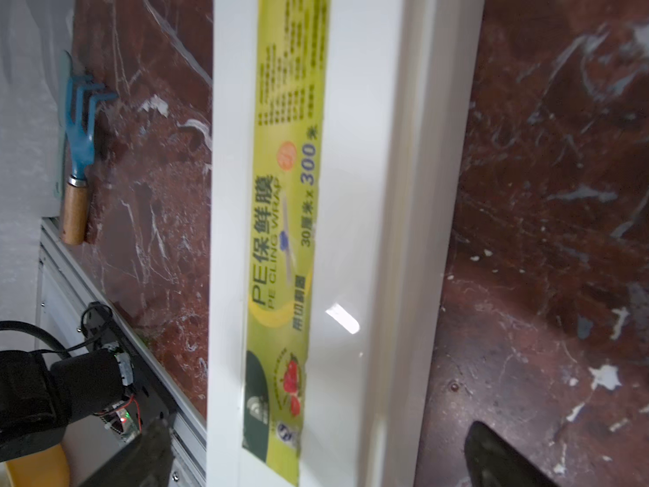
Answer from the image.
Query: Horizontal alignment with the yellow-green label seen at (291, 20) requires moving which way, left or right?
Result: left
Query: Along the gripper frame's vertical axis, how far is the yellow-green label seen at (291, 20) from where the gripper points? [inches]
Result: up: 4.3
Query: Tell me whether the jaws would still fall short of the yellow-green label seen at (291, 20) once pushed 4.9 inches along their axis.
Result: no
